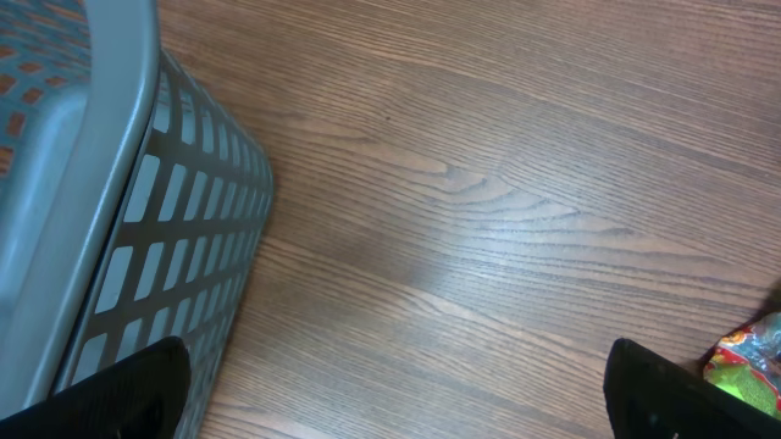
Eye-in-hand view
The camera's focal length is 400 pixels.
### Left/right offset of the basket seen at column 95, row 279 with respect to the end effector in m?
0.105 m left.

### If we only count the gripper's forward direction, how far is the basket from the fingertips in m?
0.045 m.

